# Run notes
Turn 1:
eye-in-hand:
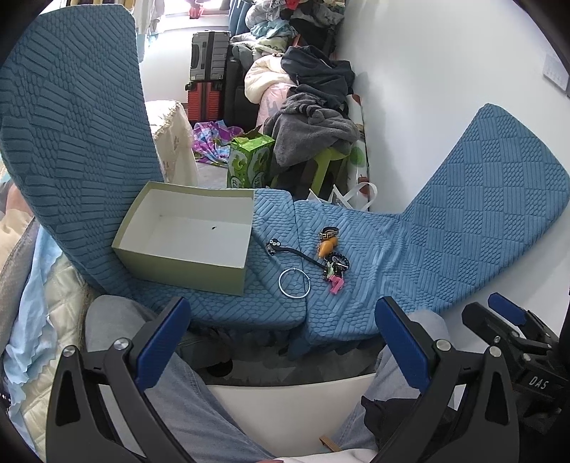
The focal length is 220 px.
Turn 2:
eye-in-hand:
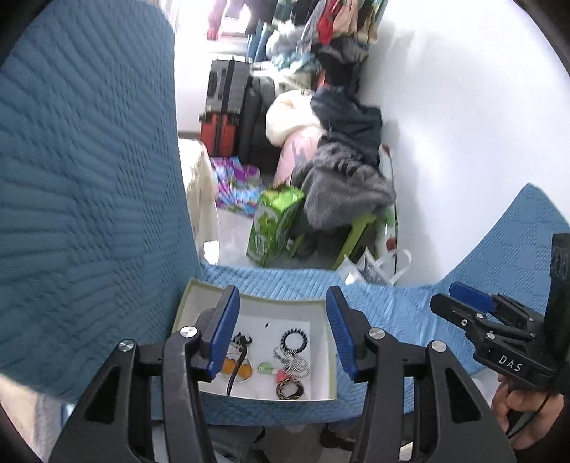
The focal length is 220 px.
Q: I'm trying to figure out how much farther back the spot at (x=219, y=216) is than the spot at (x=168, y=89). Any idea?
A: About 99.9cm.
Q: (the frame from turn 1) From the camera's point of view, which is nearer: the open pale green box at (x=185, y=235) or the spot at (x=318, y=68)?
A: The open pale green box at (x=185, y=235).
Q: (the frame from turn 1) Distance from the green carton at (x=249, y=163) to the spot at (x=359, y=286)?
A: About 67.1cm.
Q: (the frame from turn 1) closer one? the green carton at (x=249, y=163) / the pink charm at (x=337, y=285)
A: The pink charm.
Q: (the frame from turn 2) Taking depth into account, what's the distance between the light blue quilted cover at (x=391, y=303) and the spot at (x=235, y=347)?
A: About 41.8cm.
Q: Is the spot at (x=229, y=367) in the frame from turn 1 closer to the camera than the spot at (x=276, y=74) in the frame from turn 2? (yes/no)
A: Yes.
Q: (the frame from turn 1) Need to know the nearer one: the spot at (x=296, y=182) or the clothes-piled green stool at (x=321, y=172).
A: The clothes-piled green stool at (x=321, y=172).
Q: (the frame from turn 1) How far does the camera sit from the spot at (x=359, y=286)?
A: About 45.8cm.
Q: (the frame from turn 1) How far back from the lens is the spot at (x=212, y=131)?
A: About 134.6cm.
